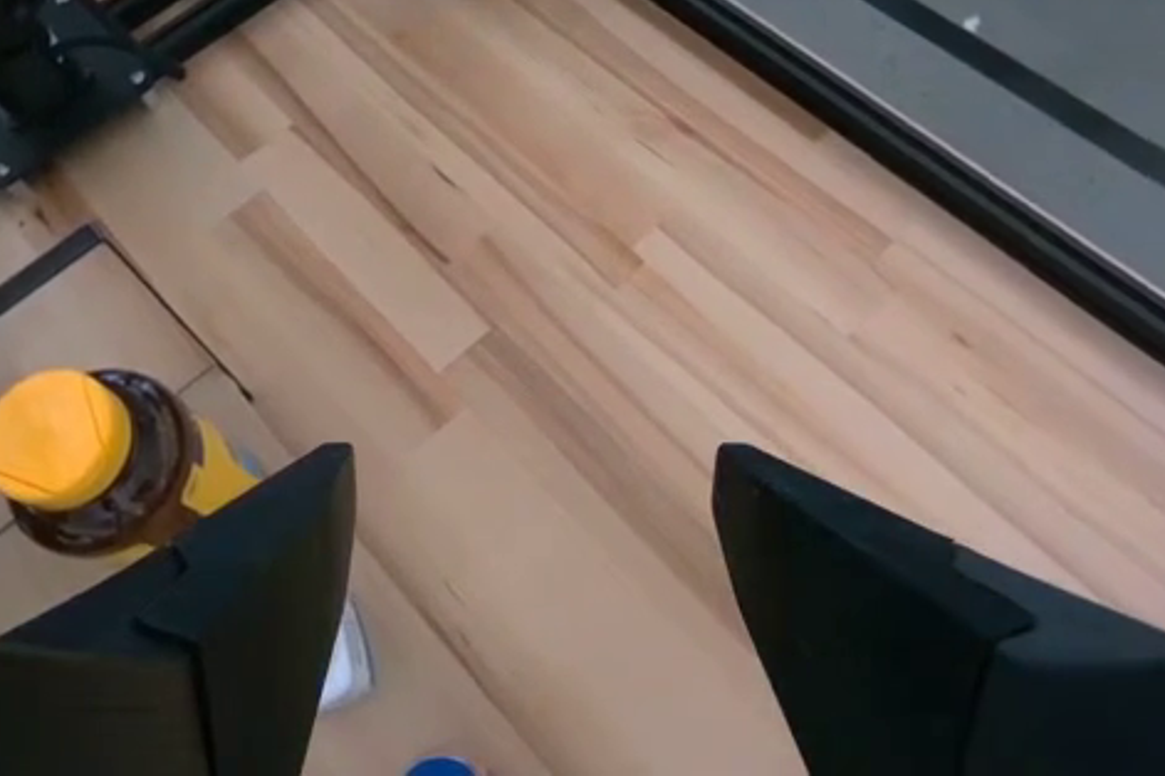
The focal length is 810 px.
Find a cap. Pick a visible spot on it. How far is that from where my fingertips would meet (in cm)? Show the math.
Where the fingertips would meet: at (548, 473), depth ≈ 10.9 cm
Cap: at (60, 431), depth ≈ 27.5 cm
Forward = object depth - fingertip depth = 27.5 - 10.9 = 16.6 cm
Right of the fingertips ≈ -15.1 cm
Down from the fingertips ≈ 1.4 cm
Distance = √(forward² + right² + down²) = √(16.6² + (-15.1)² + 1.4²) = 22.5 cm
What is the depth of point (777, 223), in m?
0.493
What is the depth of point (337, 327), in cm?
48.6
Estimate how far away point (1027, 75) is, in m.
1.561
